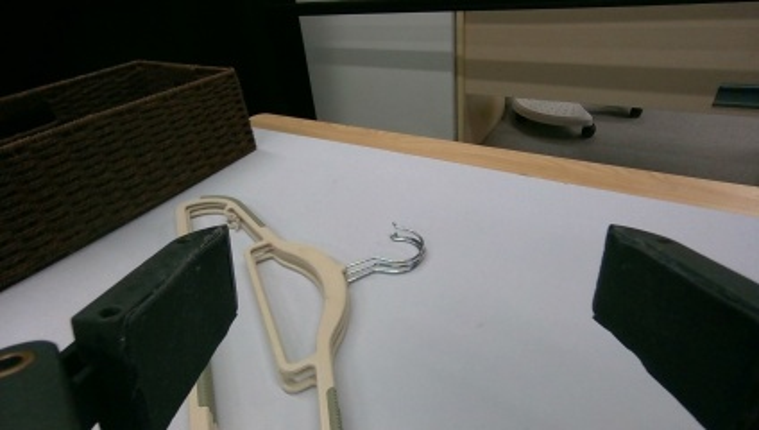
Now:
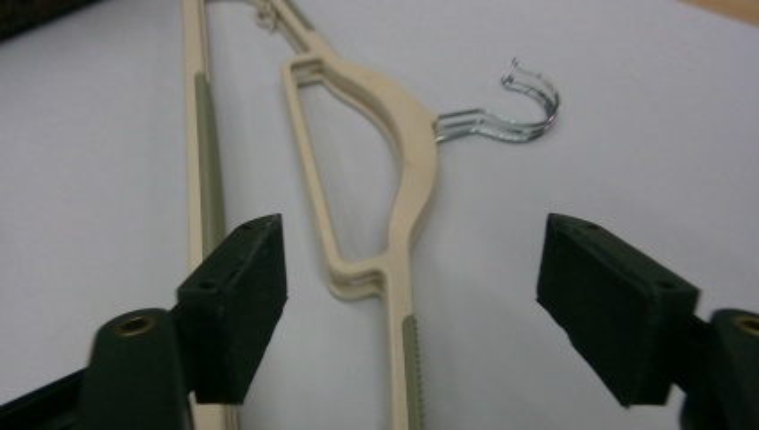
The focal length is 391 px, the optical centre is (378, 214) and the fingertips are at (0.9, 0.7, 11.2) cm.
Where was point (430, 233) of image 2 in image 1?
[346, 338]
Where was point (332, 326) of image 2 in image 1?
[285, 414]
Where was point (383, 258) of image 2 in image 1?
[313, 356]
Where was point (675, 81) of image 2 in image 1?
[497, 218]
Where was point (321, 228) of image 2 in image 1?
[274, 347]
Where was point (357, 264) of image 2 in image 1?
[296, 363]
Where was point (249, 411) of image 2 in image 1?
out of view
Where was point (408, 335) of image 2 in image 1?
[332, 402]
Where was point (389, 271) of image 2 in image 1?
[317, 363]
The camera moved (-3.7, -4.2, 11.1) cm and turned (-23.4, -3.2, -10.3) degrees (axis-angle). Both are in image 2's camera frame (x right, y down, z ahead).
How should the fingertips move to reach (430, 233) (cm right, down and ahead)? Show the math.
Match in image 1: (346, 338)
Lens distortion: small
Corrected for the turn = (346, 338) rotated by (23.4, 3.2, 10.3) degrees = (362, 170)
Disparity in x = 362 - 430 = -68 px
Pixels from centre = 362 - 378 = -16 px
Depth = (focal length * move right - pixels from centre * move ahead) / disparity = (391 * (-3.7) - (-16) * 11.1) / (-68) = (-1446.7 - (-177.6)) / (-68) = -1269.1 / (-68) = 18.7 cm
Right of the camera = (x - centre x) * depth / focal length = (430 - 378) * 18.7 / 391 = 2.5 cm
Down from the camera = (y - centre y) * depth / focal length = (233 - 214) * 18.7 / 391 = 0.9 cm
Offset = (right, down, depth) - fingertips = (2.5, 0.9, 18.7) - (0.9, 0.7, 11.2) = (1.6, 0.2, 7.5) cm
Between the fingers? no
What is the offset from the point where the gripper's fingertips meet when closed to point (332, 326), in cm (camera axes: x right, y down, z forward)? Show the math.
Match in image 1: (285, 414)
Lens distortion: small
Corrected for the turn = (285, 414) rotated by (23.4, 3.2, 10.3) degrees = (299, 224)
Disparity in y = 224 - 326 = -102 px
Pixels from centre = 224 - 214 = 10 px
Depth = (focal length * move down - pixels from centre * move ahead) / disparity = (391 * (-4.2) - 10 * 11.1) / (-102) = (-1642.2 - 111) / (-102) = -1753.2 / (-102) = 17.2 cm
Right of the camera = (x - centre x) * depth / focal length = (332 - 378) * 17.2 / 391 = -2.0 cm
Down from the camera = (y - centre y) * depth / focal length = (326 - 214) * 17.2 / 391 = 4.9 cm
Offset = (right, down, depth) - fingertips = (-2.0, 4.9, 17.2) - (0.9, 0.7, 11.2) = (-2.9, 4.2, 6.0) cm
Between the fingers? no
